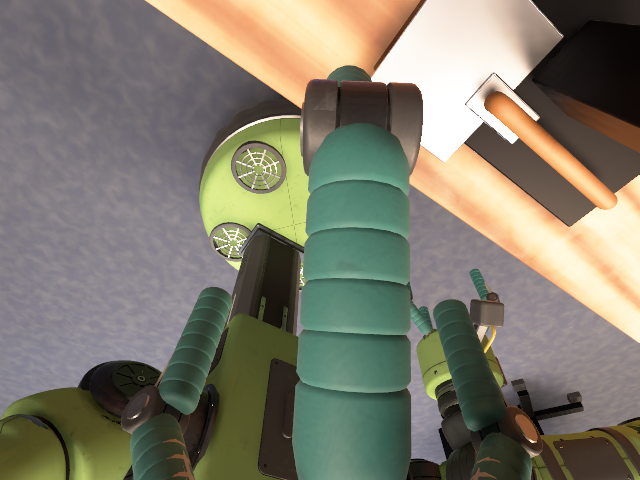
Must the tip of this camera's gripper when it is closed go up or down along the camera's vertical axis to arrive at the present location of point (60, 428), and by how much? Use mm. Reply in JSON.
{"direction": "down", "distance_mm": 143}

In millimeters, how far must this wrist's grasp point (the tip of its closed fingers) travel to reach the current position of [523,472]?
85

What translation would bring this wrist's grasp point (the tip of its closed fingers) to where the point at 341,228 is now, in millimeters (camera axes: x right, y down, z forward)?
(-4, -5, -90)

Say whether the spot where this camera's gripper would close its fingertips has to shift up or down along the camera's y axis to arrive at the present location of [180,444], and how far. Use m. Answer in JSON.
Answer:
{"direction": "down", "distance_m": 0.054}

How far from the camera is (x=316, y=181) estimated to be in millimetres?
45

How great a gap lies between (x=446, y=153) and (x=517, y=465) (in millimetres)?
260

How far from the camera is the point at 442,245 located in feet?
4.311

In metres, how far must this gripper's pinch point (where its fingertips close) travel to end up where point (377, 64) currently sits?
0.206

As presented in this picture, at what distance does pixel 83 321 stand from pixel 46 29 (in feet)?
3.831

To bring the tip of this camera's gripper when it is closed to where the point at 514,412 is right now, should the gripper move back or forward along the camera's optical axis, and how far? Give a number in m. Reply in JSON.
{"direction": "back", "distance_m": 0.022}

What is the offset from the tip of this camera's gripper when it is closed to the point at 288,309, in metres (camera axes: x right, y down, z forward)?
(-0.079, 0.157, 0.676)

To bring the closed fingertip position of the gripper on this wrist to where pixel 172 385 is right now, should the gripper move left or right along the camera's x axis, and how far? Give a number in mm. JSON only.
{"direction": "left", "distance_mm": 53}

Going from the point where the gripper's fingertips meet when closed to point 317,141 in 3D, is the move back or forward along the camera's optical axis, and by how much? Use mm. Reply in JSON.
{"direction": "back", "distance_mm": 84}

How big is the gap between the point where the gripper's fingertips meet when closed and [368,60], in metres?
0.213

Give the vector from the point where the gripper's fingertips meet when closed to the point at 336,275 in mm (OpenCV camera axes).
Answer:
(-4, 0, -91)

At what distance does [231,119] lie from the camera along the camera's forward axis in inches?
40.84

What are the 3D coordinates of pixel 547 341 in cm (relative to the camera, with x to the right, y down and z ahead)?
(107.3, 47.9, 164.7)

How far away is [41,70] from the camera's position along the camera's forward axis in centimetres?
95.8

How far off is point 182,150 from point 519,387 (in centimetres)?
194.6

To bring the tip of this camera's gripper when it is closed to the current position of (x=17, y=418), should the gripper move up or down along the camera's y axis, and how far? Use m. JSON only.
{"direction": "down", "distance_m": 0.132}
